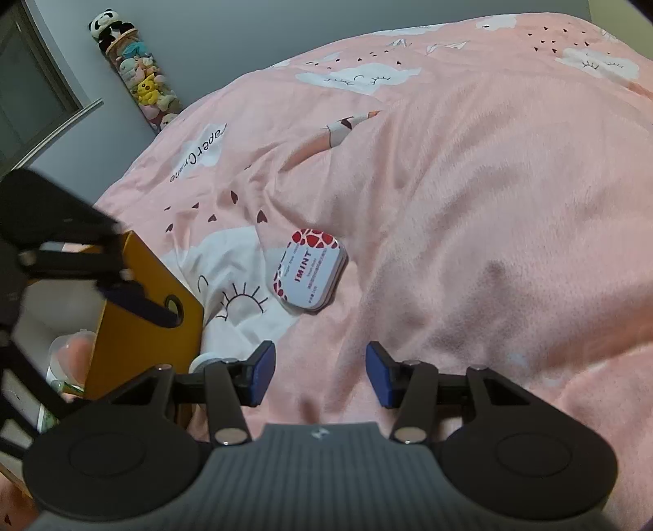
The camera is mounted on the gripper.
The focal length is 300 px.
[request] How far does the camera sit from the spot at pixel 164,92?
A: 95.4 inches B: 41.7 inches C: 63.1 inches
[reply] C
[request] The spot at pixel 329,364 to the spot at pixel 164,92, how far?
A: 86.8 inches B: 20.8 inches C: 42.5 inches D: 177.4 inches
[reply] A
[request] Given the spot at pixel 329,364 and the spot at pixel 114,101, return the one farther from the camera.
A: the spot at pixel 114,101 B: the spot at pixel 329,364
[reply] A
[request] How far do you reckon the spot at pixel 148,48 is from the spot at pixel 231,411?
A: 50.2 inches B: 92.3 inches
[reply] B
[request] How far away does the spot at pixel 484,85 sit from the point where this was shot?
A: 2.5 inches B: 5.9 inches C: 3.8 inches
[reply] B
